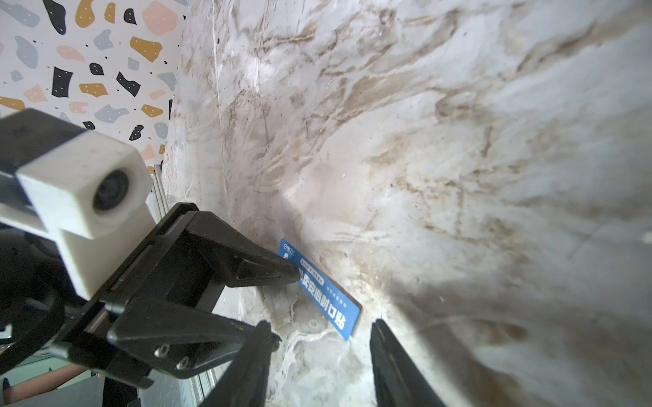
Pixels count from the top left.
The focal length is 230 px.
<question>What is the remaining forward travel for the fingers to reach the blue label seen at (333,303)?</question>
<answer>3.2 centimetres</answer>
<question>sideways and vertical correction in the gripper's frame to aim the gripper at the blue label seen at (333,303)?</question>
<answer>0.6 centimetres to the right and 2.0 centimetres down</answer>
